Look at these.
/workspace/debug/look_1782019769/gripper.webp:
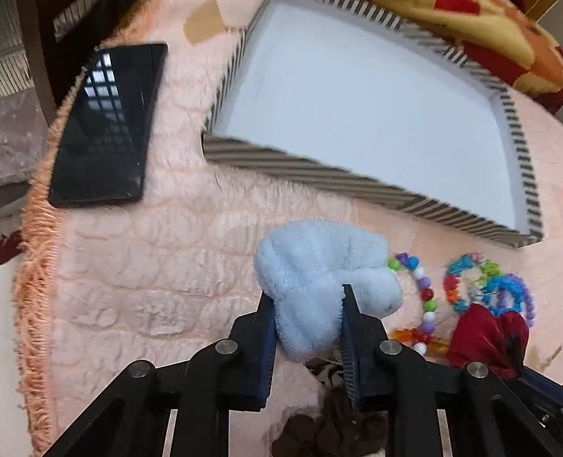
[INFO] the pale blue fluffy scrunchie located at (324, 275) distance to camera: 0.11 meters.
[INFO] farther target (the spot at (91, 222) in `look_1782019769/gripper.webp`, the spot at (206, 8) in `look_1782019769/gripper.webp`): The spot at (206, 8) in `look_1782019769/gripper.webp`.
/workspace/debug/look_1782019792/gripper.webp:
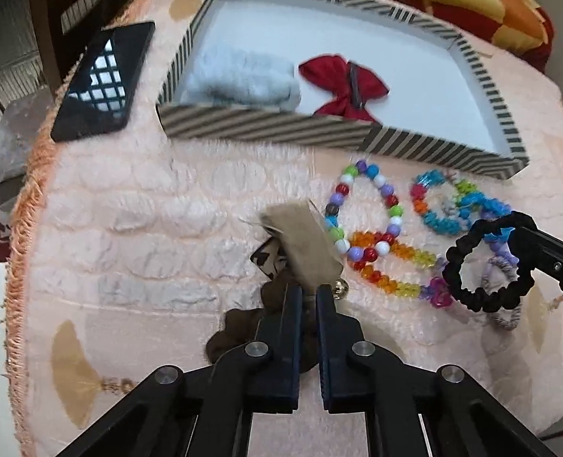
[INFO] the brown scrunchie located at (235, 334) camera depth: 0.14 meters.
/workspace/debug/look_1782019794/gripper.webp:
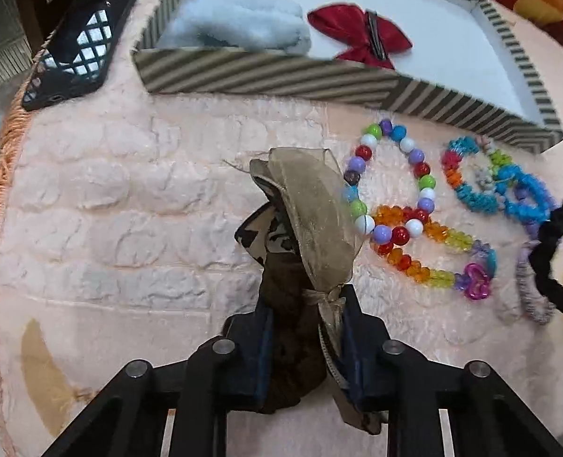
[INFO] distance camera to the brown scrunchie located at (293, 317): 0.10 meters.
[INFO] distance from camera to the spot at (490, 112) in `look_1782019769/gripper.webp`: 0.29 meters.
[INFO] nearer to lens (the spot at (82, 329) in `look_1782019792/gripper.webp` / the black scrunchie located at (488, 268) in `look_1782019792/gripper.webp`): The spot at (82, 329) in `look_1782019792/gripper.webp`.
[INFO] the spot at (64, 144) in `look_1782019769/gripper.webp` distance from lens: 0.16 meters.
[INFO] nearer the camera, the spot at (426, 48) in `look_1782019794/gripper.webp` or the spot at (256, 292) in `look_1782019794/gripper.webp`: The spot at (256, 292) in `look_1782019794/gripper.webp`.
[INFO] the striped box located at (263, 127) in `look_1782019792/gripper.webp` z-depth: 0.18 meters.
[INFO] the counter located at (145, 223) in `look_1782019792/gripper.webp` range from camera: 0.17 meters.
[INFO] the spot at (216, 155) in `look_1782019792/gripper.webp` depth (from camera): 0.19 meters.
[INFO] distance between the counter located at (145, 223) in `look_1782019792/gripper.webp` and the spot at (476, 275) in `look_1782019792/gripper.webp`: 0.24 meters.
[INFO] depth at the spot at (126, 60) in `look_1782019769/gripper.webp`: 0.19 meters.
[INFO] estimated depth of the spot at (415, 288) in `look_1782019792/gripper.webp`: 0.18 meters.
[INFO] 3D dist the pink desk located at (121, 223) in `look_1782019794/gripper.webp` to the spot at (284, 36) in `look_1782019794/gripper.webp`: 0.13 meters.
